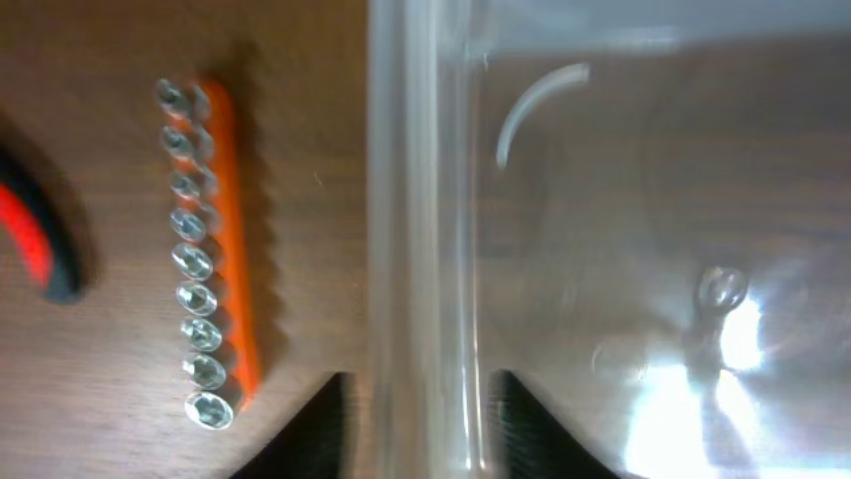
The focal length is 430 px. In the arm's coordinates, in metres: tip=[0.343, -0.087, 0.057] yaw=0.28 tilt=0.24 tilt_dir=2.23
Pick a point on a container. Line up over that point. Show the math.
Container: at (609, 135)
Spot straight below the gripper: (441, 292)
Error right in the picture ≈ 0.055 m
Error up in the picture ≈ 0.056 m
Picture right, in the arm's axes = (cos(yaw), sin(yaw)) = (cos(0.28), sin(0.28)) = (0.961, 0.276)
Picture up, in the arm's axes = (-sin(yaw), cos(yaw)) = (-0.276, 0.961)
Move = error right × picture right + error up × picture up = 0.055 × (0.961, 0.276) + 0.056 × (-0.276, 0.961) = (0.037, 0.069) m
Goal = tip + move = (0.343, -0.087) + (0.037, 0.069) = (0.380, -0.018) m
Distance to move = √(0.037² + 0.069²) = 0.078 m
Already lined up (within 0.02 m)? 0.078 ≥ 0.02, so no
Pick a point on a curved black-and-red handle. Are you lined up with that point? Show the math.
Curved black-and-red handle: at (31, 221)
Spot straight below the gripper: (441, 292)
Error right in the picture ≈ -0.149 m
Error up in the picture ≈ 0.025 m
Picture right, in the arm's axes = (cos(yaw), sin(yaw)) = (cos(0.28), sin(0.28)) = (0.961, 0.276)
Picture up, in the arm's axes = (-sin(yaw), cos(yaw)) = (-0.276, 0.961)
Move = error right × picture right + error up × picture up = -0.149 × (0.961, 0.276) + 0.025 × (-0.276, 0.961) = (-0.150, -0.017) m
Goal = tip + move = (0.343, -0.087) + (-0.150, -0.017) = (0.193, -0.104) m
Distance to move = √((-0.150)² + (-0.017)²) = 0.151 m
Lined up (within 0.02 m)? 0.151 ≥ 0.02, so no
